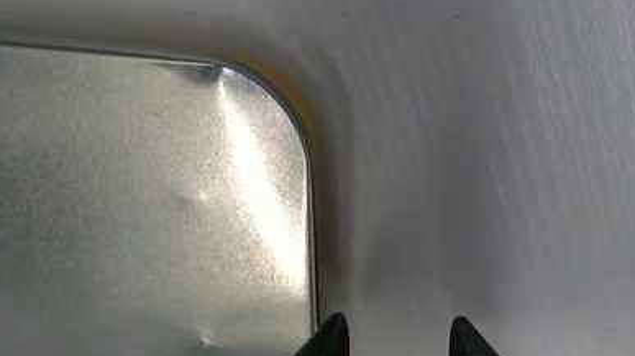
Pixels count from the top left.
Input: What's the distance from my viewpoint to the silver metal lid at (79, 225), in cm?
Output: ~16.0 cm
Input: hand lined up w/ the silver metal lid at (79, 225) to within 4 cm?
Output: No
